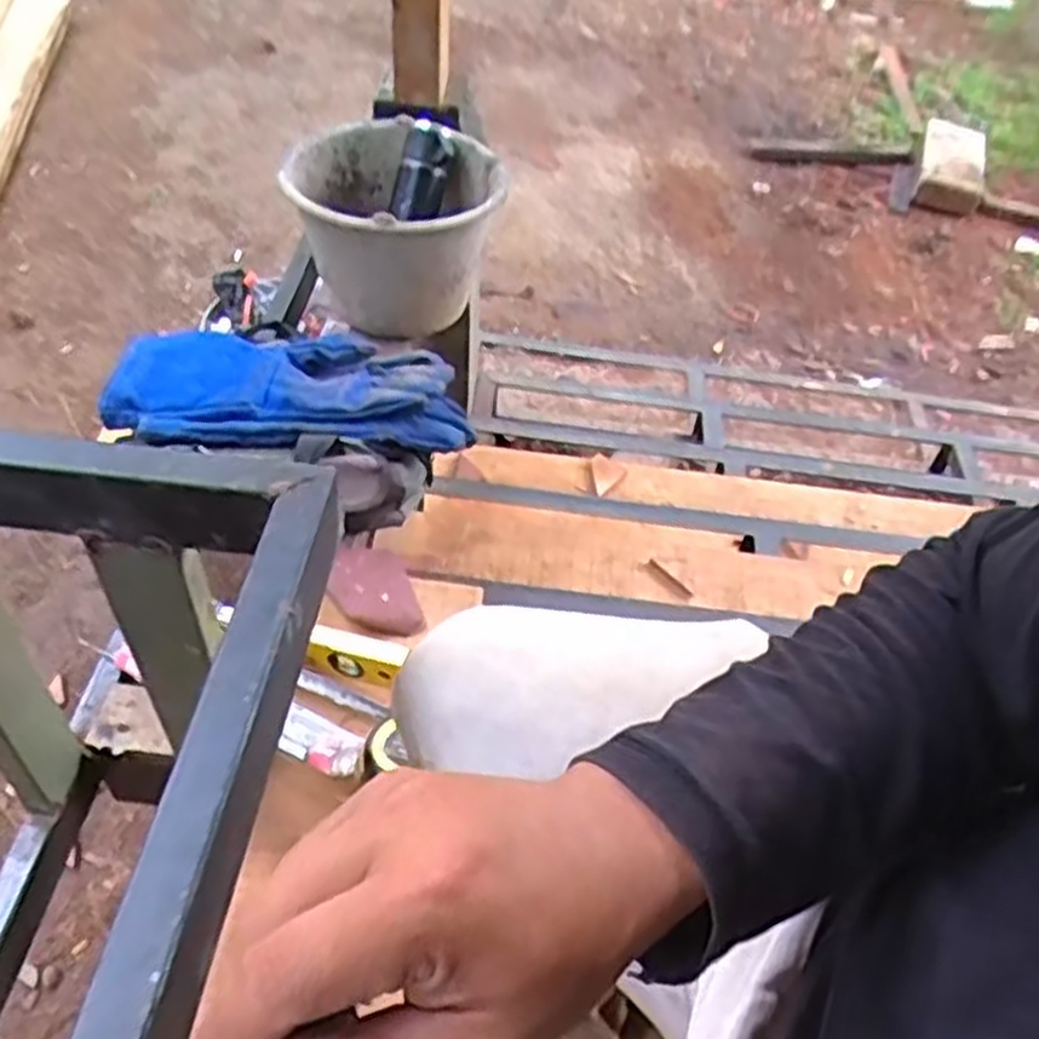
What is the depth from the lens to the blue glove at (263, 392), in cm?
100.3
